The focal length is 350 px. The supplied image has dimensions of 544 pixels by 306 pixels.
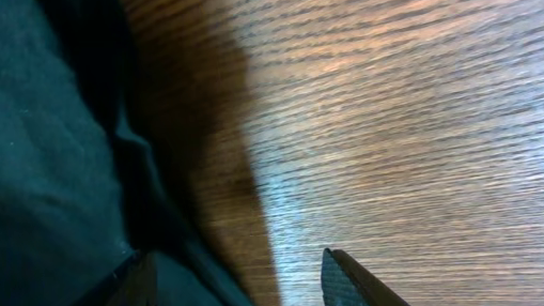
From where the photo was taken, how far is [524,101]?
8.9cm

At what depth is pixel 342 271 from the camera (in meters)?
0.081

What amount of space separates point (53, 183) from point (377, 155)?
0.396 ft

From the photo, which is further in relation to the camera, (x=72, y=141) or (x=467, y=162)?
(x=72, y=141)

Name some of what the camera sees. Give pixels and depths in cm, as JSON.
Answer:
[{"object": "dark fabric", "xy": [4, 159], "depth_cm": 13.1}]

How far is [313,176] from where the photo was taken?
0.366ft

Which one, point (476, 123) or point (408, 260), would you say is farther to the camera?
point (408, 260)

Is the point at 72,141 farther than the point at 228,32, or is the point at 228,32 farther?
the point at 72,141

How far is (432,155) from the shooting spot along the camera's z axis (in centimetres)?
10.0

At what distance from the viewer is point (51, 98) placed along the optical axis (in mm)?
115

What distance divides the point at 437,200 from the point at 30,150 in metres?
0.143

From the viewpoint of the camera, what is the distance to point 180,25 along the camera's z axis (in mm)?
98

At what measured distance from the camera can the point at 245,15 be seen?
93 mm

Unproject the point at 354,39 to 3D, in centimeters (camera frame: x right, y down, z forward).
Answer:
(2.1, -3.0, 9.0)

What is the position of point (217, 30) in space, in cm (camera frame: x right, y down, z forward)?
(-1.6, -3.5, 9.7)

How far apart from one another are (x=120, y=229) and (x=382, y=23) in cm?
12.1

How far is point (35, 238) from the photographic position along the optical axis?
15.0 cm
